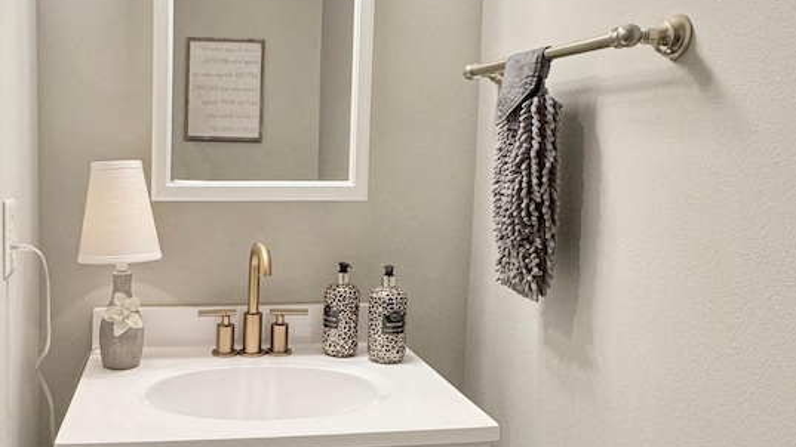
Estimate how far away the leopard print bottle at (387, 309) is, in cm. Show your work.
Endpoints: (390, 264), (386, 365)
Physical size: about 19.3 cm
Apparent size = sqrt((390 - 386)^2 + (365 - 264)^2) = 101 px
Focal length: about 1210 px
Distance from the camera = focal length * physical size / apparent size = 1210 * 19.3 / 101 = 231.2 cm
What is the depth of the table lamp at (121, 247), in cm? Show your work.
Endpoints: (94, 162), (138, 365)
Physical size: about 36.6 cm
Apparent size = sqrt((138 - 94)^2 + (365 - 162)^2) = 208 px
Distance from the camera = focal length * physical size / apparent size = 1210 * 36.6 / 208 = 212.9 cm
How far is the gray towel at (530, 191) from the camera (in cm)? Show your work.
Endpoints: (530, 50), (524, 298)
Physical size: about 38.1 cm
Apparent size = sqrt((530 - 524)^2 + (298 - 50)^2) = 248 px
Distance from the camera = focal length * physical size / apparent size = 1210 * 38.1 / 248 = 185.9 cm
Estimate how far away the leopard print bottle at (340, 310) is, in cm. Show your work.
Endpoints: (343, 261), (339, 358)
Physical size: about 18.7 cm
Apparent size = sqrt((343 - 339)^2 + (358 - 261)^2) = 97 px
Distance from the camera = focal length * physical size / apparent size = 1210 * 18.7 / 97 = 233.3 cm
